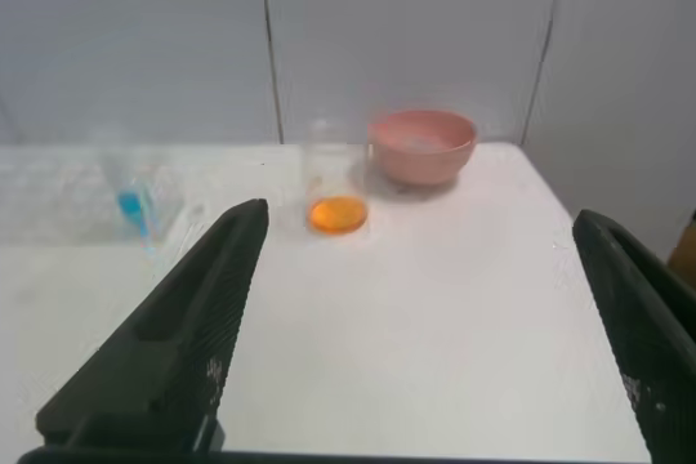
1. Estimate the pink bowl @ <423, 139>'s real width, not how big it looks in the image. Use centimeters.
Around 12.2cm, I'd say.
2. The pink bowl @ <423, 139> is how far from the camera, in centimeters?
Estimated at 60.8cm.
